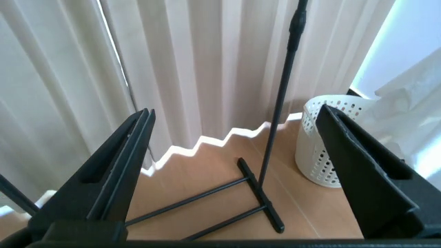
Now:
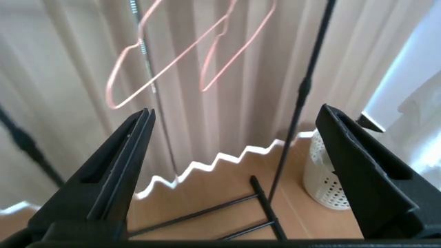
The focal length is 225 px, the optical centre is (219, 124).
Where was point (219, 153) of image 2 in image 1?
[201, 137]
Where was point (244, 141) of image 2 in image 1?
[229, 124]
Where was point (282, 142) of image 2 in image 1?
[270, 125]
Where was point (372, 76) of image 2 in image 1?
[361, 45]
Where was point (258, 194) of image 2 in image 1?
[247, 177]
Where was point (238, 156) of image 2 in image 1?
[222, 139]
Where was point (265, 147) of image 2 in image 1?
[253, 130]
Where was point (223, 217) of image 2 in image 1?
[209, 205]
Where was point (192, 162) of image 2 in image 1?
[171, 147]
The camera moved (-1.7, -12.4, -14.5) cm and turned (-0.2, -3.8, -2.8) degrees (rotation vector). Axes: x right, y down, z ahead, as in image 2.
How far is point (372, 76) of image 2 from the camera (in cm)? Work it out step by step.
In image 1: (361, 45)
Lens distortion: small
Without the rotation = (361, 45) rotated by (0.2, 3.8, 2.8) degrees = (387, 48)
Disparity in y = 48 - 76 = -28 px
Pixels from centre = 48 - 124 = -76 px
Depth = (focal length × move down - pixels from centre × move ahead) / disparity = (225 × (-12.4) - (-76) × (-14.5)) / (-28) = (-2790 - 1102) / (-28) = -3892 / (-28) = 139.0 cm
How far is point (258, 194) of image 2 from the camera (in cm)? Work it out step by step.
In image 1: (247, 177)
Lens distortion: small
Without the rotation = (247, 177) rotated by (0.2, 3.8, 2.8) degrees = (260, 178)
Disparity in y = 178 - 194 = -16 px
Pixels from centre = 178 - 124 = 54 px
Depth = (focal length × move down - pixels from centre × move ahead) / disparity = (225 × (-12.4) - 54 × (-14.5)) / (-16) = (-2790 - (-783)) / (-16) = -2007 / (-16) = 125.4 cm
